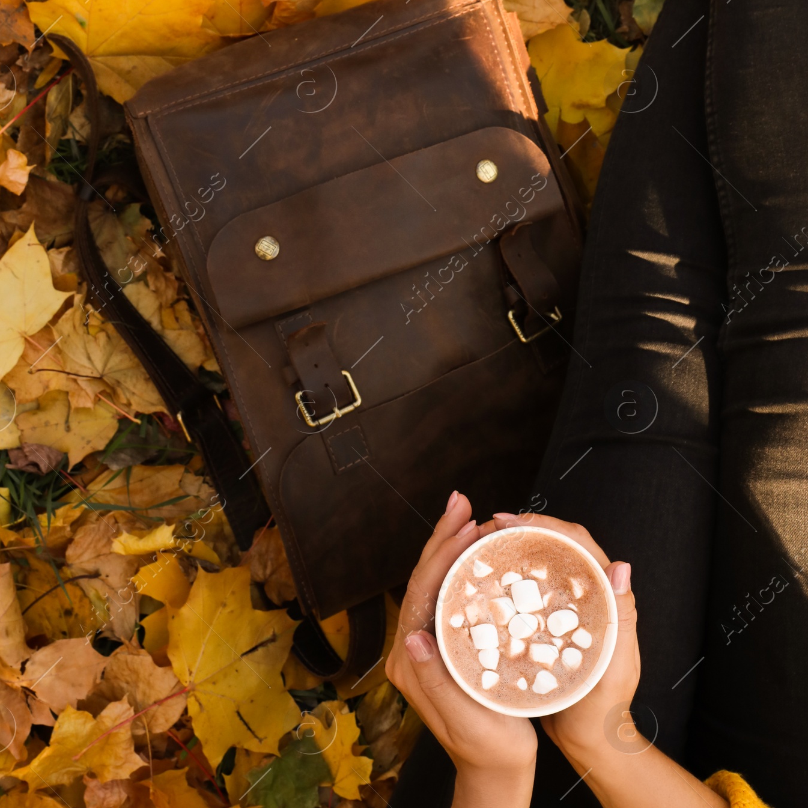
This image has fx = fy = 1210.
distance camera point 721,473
Around 27.4 inches

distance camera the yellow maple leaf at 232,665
Around 30.5 inches

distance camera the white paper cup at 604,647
Around 21.0 inches

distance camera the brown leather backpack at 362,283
Around 28.0 inches

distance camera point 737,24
Around 28.5 inches

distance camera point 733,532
Around 26.8 inches

